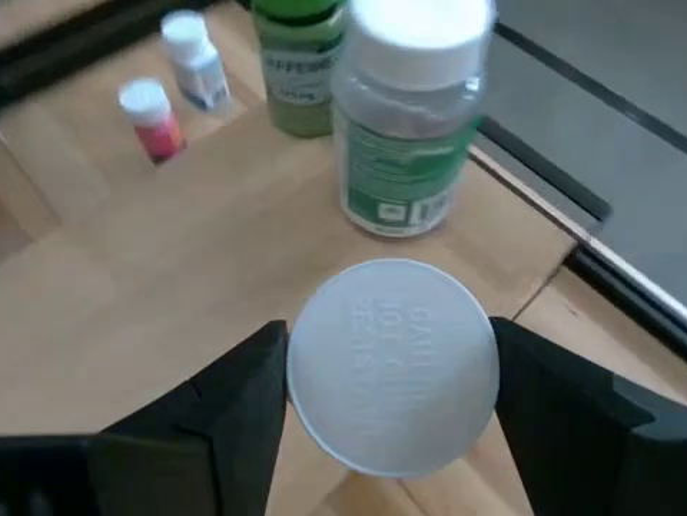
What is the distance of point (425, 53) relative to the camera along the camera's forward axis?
0.498 ft

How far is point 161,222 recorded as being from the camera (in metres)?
0.253

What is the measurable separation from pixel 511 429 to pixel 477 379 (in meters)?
0.011

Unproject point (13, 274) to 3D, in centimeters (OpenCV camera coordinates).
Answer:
(-16.9, 0.8, 23.9)

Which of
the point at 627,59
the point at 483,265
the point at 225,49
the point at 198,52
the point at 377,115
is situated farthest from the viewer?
the point at 627,59

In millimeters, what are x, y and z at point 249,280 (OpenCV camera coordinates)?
(-48, 11, 238)

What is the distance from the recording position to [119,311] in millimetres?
230

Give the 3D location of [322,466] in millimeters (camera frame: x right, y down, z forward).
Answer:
(-9, 89, 197)

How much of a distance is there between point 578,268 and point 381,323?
35.4cm

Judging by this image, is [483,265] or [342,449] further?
[483,265]

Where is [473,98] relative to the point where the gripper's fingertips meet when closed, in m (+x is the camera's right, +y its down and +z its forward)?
(0.037, -0.079, 0.066)

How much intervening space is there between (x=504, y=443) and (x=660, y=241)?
128.7cm

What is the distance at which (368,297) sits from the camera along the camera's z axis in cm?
9.9

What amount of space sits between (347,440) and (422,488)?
0.268 meters

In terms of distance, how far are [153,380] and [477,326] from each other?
0.170m

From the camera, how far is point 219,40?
0.541 metres

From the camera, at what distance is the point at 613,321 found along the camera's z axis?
14.97 inches

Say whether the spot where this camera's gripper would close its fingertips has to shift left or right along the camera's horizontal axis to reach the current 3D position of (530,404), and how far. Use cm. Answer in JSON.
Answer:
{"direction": "right", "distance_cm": 2.1}

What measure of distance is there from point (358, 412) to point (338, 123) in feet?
0.431

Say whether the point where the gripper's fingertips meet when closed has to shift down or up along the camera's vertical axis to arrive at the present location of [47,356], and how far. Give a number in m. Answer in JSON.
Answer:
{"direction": "down", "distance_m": 0.028}

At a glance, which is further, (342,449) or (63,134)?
(63,134)

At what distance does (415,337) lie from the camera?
0.318 feet

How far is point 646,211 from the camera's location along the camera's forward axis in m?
1.374

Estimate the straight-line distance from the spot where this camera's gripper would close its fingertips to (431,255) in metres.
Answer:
0.140

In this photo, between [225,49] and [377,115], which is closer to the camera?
[377,115]

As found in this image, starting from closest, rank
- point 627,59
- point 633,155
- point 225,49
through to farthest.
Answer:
point 225,49
point 633,155
point 627,59

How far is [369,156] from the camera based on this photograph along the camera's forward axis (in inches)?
7.45
